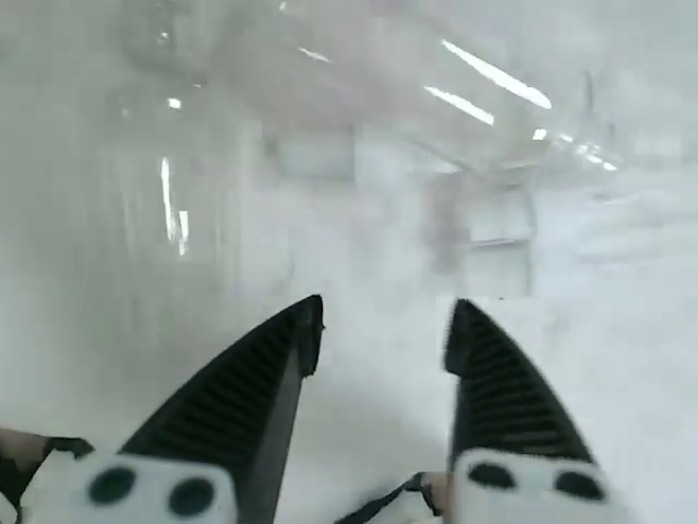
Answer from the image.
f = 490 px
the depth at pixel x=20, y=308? approximately 8.2 inches
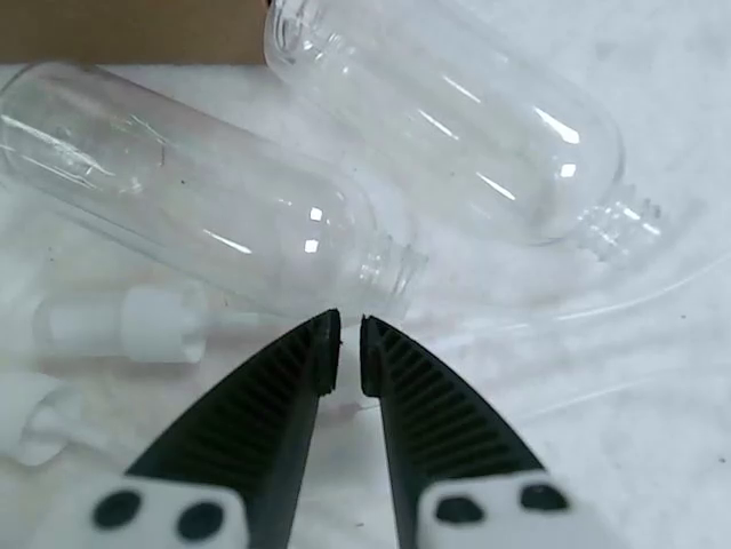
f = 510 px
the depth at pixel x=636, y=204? approximately 6.3 inches
